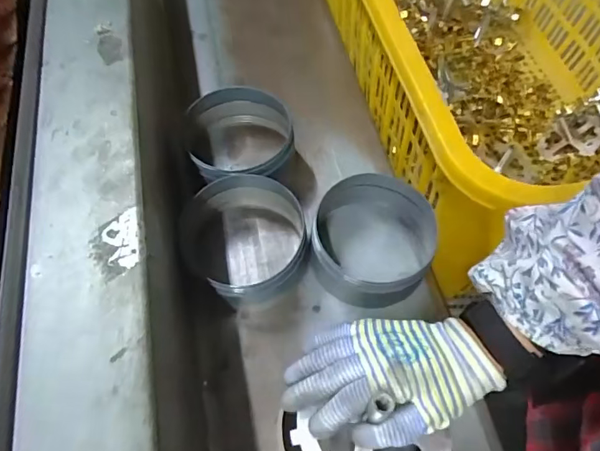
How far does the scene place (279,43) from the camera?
721mm

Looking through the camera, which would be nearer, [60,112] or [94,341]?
[94,341]

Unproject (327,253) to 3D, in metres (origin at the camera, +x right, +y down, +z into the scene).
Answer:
(0.032, 0.032, 0.523)

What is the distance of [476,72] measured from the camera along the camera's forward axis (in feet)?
2.97

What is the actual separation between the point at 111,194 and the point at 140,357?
0.445 ft

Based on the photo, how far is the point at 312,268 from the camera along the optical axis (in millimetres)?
519

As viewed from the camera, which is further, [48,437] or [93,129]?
[93,129]

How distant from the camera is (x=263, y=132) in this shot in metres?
0.62

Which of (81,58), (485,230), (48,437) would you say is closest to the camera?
(48,437)

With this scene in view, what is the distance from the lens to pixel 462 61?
990mm

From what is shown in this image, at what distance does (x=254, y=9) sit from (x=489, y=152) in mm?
526

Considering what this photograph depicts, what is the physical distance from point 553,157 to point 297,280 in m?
0.66

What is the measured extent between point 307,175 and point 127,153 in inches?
10.73

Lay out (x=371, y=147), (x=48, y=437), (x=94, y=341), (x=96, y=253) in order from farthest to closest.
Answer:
1. (x=371, y=147)
2. (x=96, y=253)
3. (x=94, y=341)
4. (x=48, y=437)

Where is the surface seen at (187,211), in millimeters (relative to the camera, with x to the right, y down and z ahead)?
(-126, -16, 510)

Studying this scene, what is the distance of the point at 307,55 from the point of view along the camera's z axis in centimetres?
73.6

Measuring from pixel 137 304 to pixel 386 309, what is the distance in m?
0.29

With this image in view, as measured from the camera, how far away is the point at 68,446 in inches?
10.65

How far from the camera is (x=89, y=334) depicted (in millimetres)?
302

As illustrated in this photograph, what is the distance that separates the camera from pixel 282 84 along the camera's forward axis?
0.69m

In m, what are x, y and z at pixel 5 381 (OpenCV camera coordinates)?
(-0.183, 0.097, 0.283)

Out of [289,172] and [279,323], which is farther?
[289,172]

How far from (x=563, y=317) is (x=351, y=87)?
525 millimetres
